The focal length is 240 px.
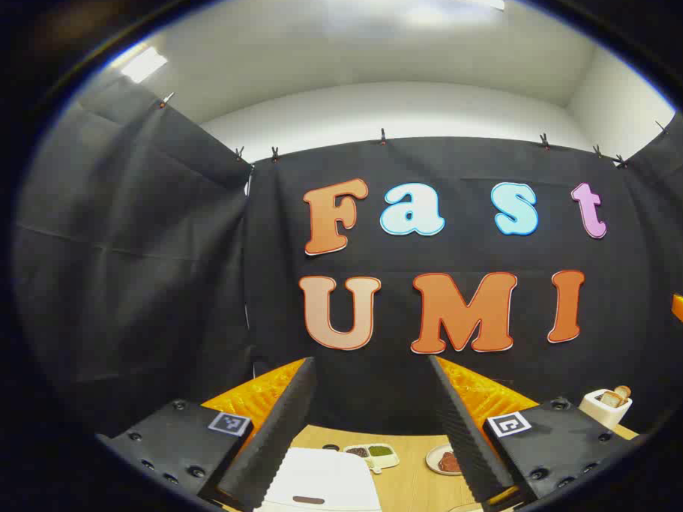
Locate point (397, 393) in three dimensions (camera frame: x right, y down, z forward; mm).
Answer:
(191, 573, 725)

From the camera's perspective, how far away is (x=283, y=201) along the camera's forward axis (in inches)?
43.71

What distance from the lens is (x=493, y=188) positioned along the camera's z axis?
2.437 feet

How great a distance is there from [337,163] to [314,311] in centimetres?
75.0

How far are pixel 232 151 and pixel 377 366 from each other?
1.34 meters

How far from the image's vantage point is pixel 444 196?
2.680 ft

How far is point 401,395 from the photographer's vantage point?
2.358 feet

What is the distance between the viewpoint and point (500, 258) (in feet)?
2.24

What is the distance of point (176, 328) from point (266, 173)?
96.7 centimetres

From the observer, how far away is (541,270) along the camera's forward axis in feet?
2.03

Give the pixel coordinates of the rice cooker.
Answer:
[322, 484]

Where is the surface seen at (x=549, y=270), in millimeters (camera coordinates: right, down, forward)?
(725, 50, 606)

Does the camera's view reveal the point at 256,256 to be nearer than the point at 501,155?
No

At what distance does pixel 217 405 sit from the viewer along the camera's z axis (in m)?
0.09

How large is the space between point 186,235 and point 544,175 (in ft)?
4.74

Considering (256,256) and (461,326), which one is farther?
(256,256)

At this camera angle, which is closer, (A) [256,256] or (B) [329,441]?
(B) [329,441]

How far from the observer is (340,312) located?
2.881 feet
